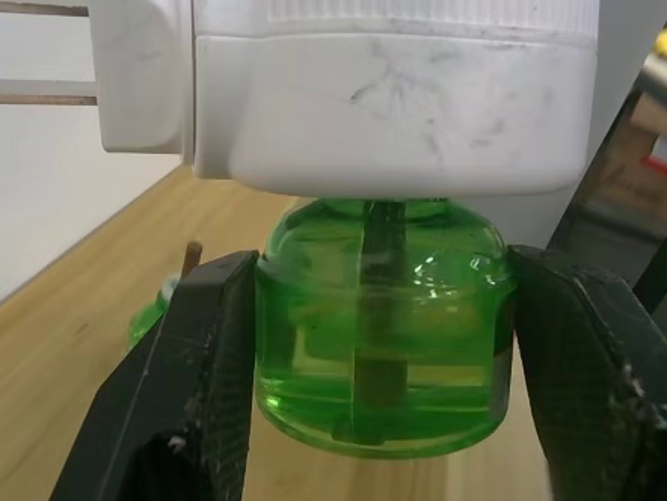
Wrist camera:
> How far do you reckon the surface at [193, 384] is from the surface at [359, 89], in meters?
Around 0.037m, point to point.
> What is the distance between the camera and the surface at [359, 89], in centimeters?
Roughly 6.6cm from the viewpoint.
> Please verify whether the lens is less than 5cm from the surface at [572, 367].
No.
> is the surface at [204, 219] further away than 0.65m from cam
No.
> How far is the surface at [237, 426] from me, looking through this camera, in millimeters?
79mm.
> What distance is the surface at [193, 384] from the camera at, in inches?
Roughly 2.5in from the viewpoint.
